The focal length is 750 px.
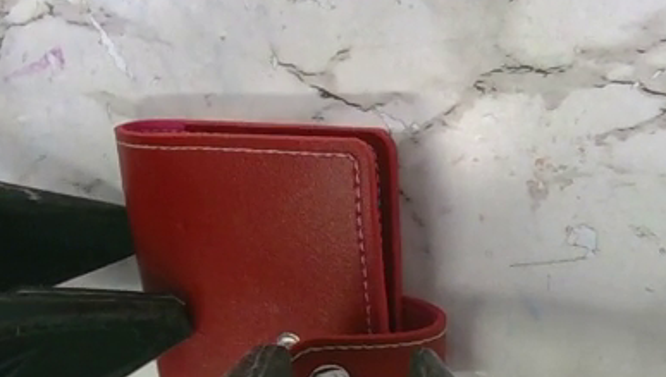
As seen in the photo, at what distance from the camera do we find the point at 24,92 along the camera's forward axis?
224mm

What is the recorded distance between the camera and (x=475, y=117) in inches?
6.29

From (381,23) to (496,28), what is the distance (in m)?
0.025

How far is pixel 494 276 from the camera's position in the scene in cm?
16.8

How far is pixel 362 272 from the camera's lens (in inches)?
6.21

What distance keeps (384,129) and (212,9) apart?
0.175ft

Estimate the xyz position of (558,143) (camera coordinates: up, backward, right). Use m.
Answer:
(0.009, -0.153, 0.046)

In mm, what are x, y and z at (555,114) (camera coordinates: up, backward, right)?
(15, -151, 45)

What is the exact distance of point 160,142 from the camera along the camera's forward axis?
0.177 m

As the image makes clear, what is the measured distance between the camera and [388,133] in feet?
0.536

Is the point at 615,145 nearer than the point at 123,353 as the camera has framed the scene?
Yes

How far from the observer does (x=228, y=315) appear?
0.184 meters

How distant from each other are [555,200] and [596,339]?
3.3cm

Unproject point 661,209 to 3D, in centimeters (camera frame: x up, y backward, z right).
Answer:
(-0.4, -14.6, 6.6)

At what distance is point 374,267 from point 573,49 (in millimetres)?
59

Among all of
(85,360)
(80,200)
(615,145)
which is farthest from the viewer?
(80,200)

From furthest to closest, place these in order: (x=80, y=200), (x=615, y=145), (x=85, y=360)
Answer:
(x=80, y=200) → (x=85, y=360) → (x=615, y=145)

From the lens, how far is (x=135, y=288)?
8.77 inches

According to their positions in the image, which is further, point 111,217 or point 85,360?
point 111,217

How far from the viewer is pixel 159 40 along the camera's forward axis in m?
0.194

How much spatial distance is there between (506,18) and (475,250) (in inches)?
2.00

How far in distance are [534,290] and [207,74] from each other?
3.74 inches
